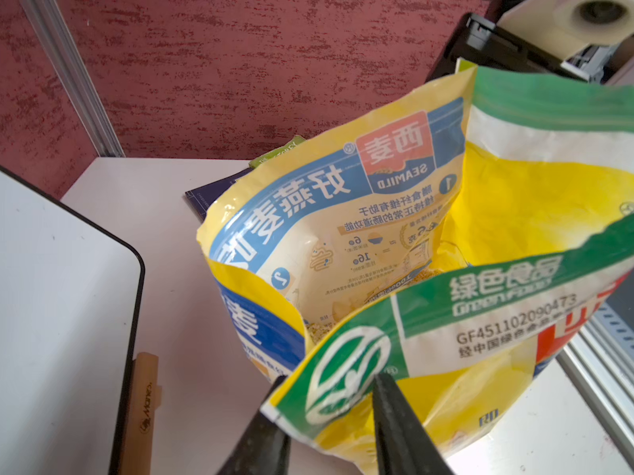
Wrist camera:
**Question:** Say the depth of the surface at (67, 85). I need it in centimetres. Use a full sentence.
**Answer:** The surface at (67, 85) has a depth from the camera of 51.2 centimetres.

**Question:** does the wooden pen seen at (145, 395) sit further than 10 centimetres away from the lens
Yes or no?
**Answer:** Yes

**Question:** Of the two, the surface at (489, 124) and the surface at (470, 49), which is closest to the camera? Use a full sentence.
**Answer:** Depth-wise, of the surface at (489, 124) and the surface at (470, 49), the nearer is the surface at (489, 124).

**Question:** What depth would a depth sensor at the camera report for the surface at (113, 317) in centimetres? Use a full sentence.
**Answer:** Along the camera's viewing axis, the surface at (113, 317) is 25.8 centimetres out.

**Question:** How far back from the lens is the surface at (445, 284) in centimetres? Use a full sentence.
**Answer:** From the lens, the surface at (445, 284) is about 8.0 centimetres away.

**Question:** i need the depth for the surface at (317, 398)
I need it in centimetres. Use a full sentence.
**Answer:** The surface at (317, 398) appears at a camera distance of 7.5 centimetres.

**Question:** How far from the camera would you say the surface at (500, 453) is in centimetres? Use a full sentence.
**Answer:** Relative to the camera, the surface at (500, 453) sits at a depth of 26.1 centimetres.

**Question:** How far from the surface at (470, 49) is the wooden pen seen at (145, 395) in centimetres? Use a full sentence.
**Answer:** The real-world distance between the wooden pen seen at (145, 395) and the surface at (470, 49) is approximately 35.3 centimetres.

